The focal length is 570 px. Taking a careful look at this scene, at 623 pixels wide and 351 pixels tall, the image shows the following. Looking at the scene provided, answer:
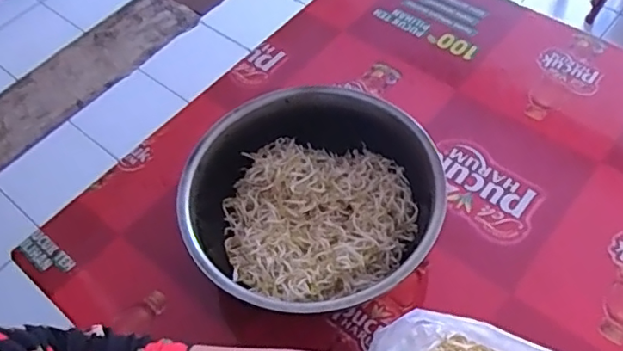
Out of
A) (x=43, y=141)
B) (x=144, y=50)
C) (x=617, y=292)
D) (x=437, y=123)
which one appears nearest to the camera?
(x=617, y=292)

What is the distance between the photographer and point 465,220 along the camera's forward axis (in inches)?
28.40

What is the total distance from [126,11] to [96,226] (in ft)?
5.183

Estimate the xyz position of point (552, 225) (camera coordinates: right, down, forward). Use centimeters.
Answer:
(29.9, 6.3, 71.2)

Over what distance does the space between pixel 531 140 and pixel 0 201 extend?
1571 mm

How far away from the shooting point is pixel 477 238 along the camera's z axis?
70.5 cm

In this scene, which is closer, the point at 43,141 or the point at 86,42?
the point at 43,141

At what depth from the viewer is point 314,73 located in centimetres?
88.9

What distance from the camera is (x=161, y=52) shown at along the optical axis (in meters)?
1.979

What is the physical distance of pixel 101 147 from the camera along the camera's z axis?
1.865m

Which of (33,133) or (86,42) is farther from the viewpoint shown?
(86,42)

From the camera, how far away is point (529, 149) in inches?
30.59

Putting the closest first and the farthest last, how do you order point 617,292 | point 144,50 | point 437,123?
point 617,292 < point 437,123 < point 144,50

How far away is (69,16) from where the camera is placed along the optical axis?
2241 mm

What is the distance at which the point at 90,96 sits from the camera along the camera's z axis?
6.247 feet

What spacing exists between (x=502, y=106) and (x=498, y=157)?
8.8 centimetres

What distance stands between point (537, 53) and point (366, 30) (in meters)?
0.267

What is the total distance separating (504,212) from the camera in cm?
73.0

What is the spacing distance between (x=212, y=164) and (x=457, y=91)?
1.226ft

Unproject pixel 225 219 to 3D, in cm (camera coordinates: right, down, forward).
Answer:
(-11.0, 5.6, 72.6)

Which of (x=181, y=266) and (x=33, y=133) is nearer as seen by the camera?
(x=181, y=266)

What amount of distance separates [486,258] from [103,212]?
49.5cm

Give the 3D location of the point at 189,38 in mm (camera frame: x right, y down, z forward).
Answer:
(-431, -486, 2029)
